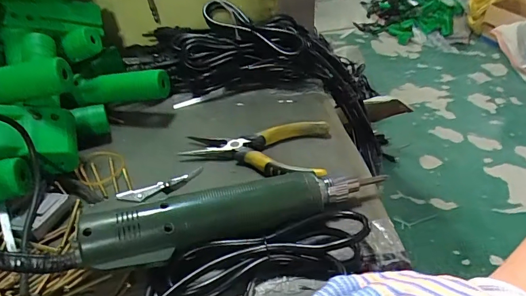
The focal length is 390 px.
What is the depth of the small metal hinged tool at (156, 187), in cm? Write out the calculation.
Edge pixels: (116, 198), (202, 170)
Physical span parallel to the image plane ≈ 7.1 cm
Span in pixels = sqrt((202 - 116)^2 + (198 - 170)^2) = 90 px
Distance = focal length * physical span / span in pixels = 390 * 7.1 / 90 = 30.8 cm
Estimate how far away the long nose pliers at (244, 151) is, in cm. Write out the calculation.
Edge pixels: (187, 137), (329, 137)
Physical span parallel to the image plane ≈ 14.8 cm
Span in pixels = 329 - 187 = 142 px
Distance = focal length * physical span / span in pixels = 390 * 14.8 / 142 = 40.6 cm
